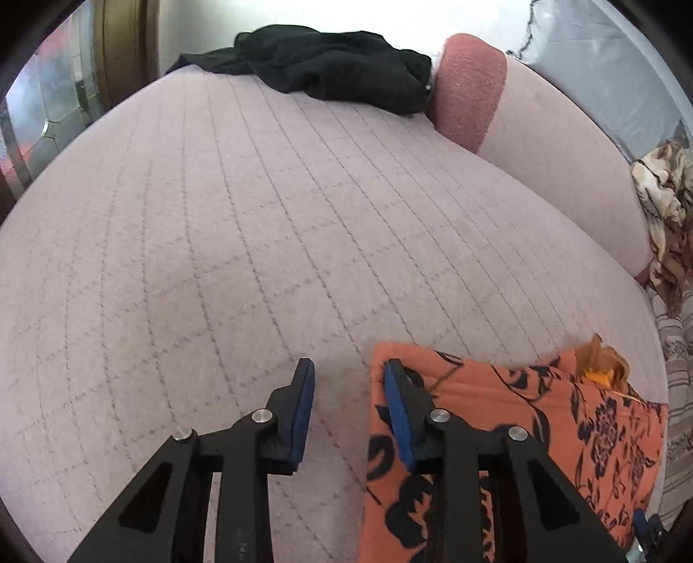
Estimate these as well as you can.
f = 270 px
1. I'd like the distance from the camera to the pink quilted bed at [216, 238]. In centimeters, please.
That's 15 cm.
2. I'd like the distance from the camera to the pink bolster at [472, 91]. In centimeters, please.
That's 29 cm.
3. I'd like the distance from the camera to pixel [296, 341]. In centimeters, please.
That's 13 cm.
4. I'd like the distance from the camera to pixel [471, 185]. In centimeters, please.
That's 27 cm.
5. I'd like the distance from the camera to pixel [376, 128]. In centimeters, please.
That's 27 cm.
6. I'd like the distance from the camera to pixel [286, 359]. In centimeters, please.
That's 13 cm.
